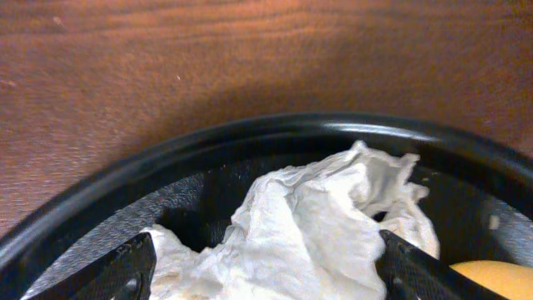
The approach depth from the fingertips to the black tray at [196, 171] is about 1.3 in.
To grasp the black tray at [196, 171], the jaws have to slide left.
